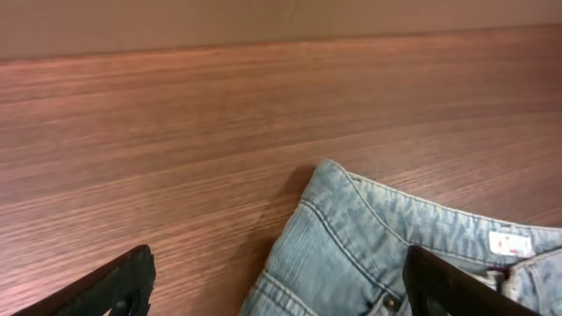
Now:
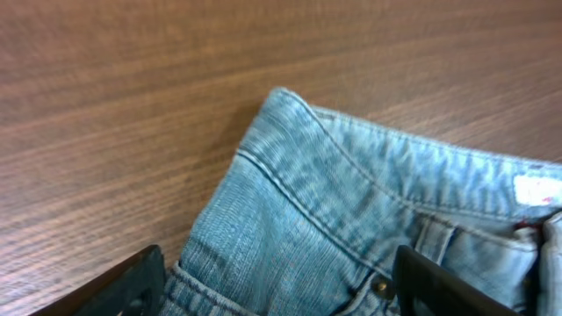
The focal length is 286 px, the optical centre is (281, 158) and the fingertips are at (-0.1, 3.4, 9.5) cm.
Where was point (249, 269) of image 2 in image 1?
[307, 280]
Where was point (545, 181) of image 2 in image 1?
[513, 236]
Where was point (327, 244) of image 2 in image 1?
[354, 269]
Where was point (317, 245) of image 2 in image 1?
[347, 269]
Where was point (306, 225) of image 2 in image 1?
[341, 254]
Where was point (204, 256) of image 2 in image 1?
[280, 268]
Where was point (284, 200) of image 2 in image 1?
[329, 236]
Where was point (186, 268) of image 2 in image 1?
[271, 274]
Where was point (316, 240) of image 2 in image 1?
[347, 266]
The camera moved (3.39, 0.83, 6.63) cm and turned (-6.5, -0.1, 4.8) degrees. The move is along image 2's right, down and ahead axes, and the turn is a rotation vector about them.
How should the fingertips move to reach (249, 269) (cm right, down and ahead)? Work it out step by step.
In image 1: (307, 280)
Lens distortion: small
Corrected for the turn = (307, 280) rotated by (6.5, 0.1, -4.8) degrees = (315, 241)
Parallax in x = 315 - 249 = 66 px
Pixels from centre = 315 - 281 = 34 px
Depth = (focal length * move right - pixels from centre * move ahead) / parallax = (286 * 3.39 - 34 * 6.63) / 66 = (969.54 - 225.42) / 66 = 744.12 / 66 = 11.3 cm
Right of the camera = (x - centre x) * depth / focal length = (249 - 281) * 11.3 / 286 = -1.3 cm
Down from the camera = (y - centre y) * depth / focal length = (269 - 158) * 11.3 / 286 = 4.4 cm
Offset = (right, down, depth) - fingertips = (-1.3, 4.4, 11.3) - (-0.1, 3.4, 9.5) = (-1.2, 1.0, 1.8) cm
If I closed now, would that point be between the fingertips? maybe
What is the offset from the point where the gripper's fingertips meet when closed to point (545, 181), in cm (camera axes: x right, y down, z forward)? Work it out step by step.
In image 1: (513, 236)
Lens distortion: small
Corrected for the turn = (513, 236) rotated by (6.5, 0.1, -4.8) degrees = (513, 183)
Parallax in x = 513 - 545 = -32 px
Pixels from centre = 513 - 281 = 232 px
Depth = (focal length * move right - pixels from centre * move ahead) / parallax = (286 * 3.39 - 232 * 6.63) / (-32) = (969.54 - 1538.16) / (-32) = -568.62 / (-32) = 17.8 cm
Right of the camera ~ 16.7 cm
Down from the camera ~ 1.4 cm
Offset = (right, down, depth) - fingertips = (16.7, 1.4, 17.8) - (-0.1, 3.4, 9.5) = (16.8, -2.0, 8.3) cm
If I closed now, would that point be between the fingertips? no
